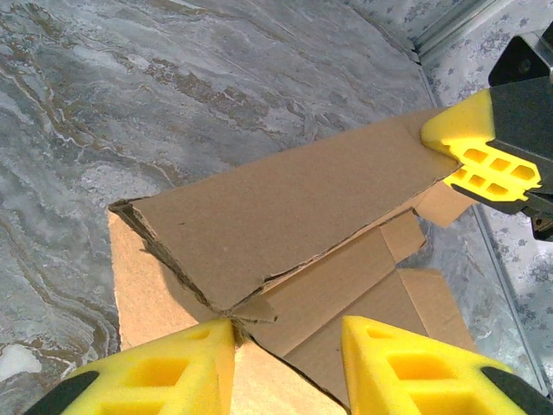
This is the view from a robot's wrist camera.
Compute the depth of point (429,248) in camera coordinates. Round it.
44 cm.
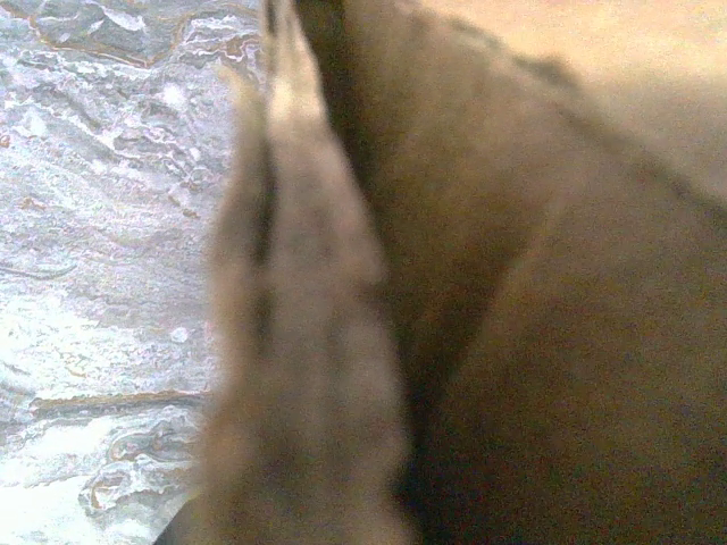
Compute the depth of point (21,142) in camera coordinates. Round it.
29 cm.
